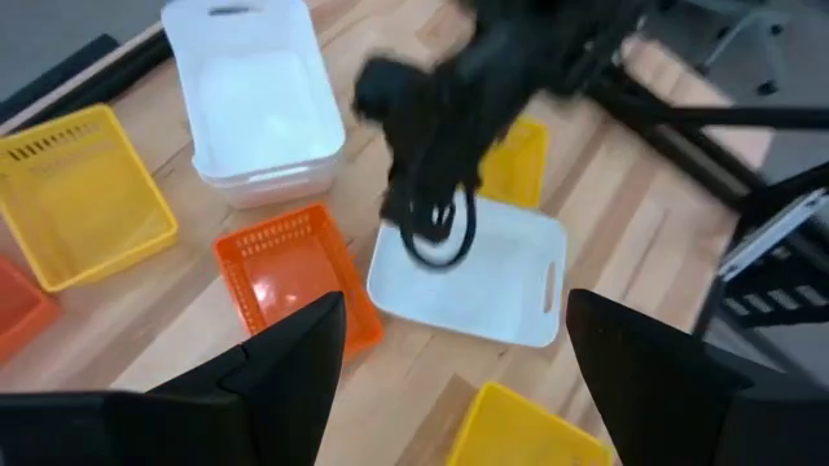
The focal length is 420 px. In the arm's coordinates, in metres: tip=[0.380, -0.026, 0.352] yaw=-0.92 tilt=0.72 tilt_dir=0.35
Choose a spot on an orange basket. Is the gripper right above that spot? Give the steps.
Orange basket: pixel (290, 280)
Going straight down, the gripper lands at: (342, 365)
Error right in the image ≈ -0.060 m
Error up in the image ≈ 0.088 m
Image right, in the arm's axes = (cos(yaw), sin(yaw)) = (cos(-0.92), sin(-0.92)) = (0.606, -0.796)
Image up, in the arm's axes = (-sin(yaw), cos(yaw)) = (0.796, 0.606)
Move = error right × image right + error up × image up = -0.060 × (0.606, -0.796) + 0.088 × (0.796, 0.606) = (0.034, 0.101) m
Target = tip + move = (0.380, -0.026) + (0.034, 0.101) = (0.414, 0.075) m
Length of the move = √(0.034² + 0.101²) = 0.107 m
Lined up (within 0.02 m)? 0.107 ≥ 0.02, so no
